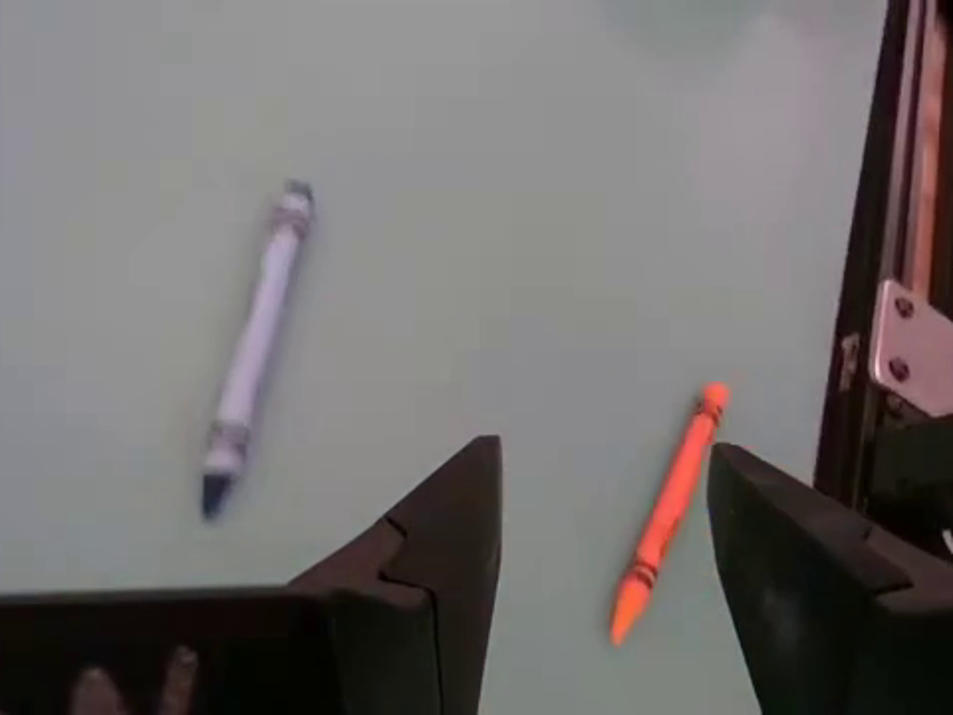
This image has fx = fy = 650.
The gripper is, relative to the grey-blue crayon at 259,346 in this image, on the right.
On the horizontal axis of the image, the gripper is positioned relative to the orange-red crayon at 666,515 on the left.
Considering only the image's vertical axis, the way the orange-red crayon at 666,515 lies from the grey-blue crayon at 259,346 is down.
